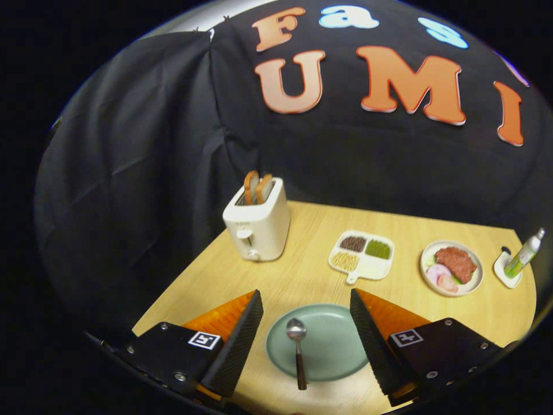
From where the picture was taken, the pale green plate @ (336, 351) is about 242mm away.
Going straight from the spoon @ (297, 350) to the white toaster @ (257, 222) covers 332mm.
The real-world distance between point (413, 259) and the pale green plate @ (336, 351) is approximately 357mm.
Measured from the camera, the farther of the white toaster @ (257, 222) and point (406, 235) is point (406, 235).
